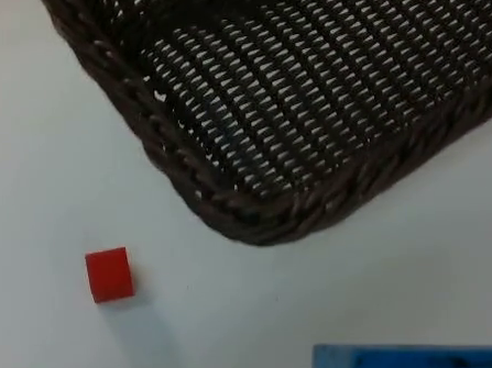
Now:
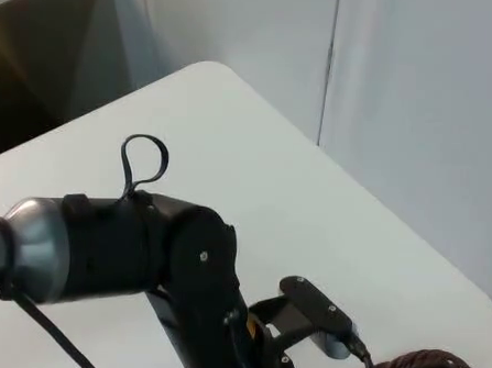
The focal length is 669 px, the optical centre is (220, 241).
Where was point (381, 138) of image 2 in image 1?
out of view
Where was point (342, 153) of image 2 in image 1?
out of view
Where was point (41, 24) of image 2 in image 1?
out of view
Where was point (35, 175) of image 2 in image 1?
out of view
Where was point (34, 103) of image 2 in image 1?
out of view
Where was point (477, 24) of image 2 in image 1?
out of view
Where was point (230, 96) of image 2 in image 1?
out of view
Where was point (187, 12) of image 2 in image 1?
out of view
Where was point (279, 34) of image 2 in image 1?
out of view
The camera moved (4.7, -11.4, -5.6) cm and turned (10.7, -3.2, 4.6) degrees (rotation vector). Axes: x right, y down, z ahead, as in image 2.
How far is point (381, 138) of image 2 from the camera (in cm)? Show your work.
Match in image 1: out of view, so can't triangulate
Depth by eye ≈ 67.7 cm
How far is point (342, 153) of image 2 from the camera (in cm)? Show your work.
Match in image 1: out of view, so can't triangulate
Depth by eye ≈ 75.5 cm
